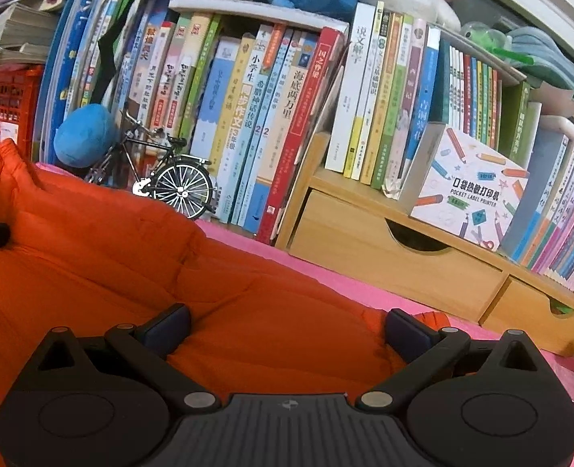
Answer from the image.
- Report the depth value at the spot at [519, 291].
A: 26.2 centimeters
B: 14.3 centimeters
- A
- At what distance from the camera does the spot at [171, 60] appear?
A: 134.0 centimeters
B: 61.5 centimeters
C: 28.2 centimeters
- C
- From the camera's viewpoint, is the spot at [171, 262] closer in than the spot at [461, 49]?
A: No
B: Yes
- B
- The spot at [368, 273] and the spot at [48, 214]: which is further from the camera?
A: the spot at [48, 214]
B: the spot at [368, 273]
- B
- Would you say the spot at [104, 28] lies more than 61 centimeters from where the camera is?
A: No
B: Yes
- A
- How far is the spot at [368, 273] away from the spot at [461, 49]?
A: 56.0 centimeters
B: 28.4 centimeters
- B
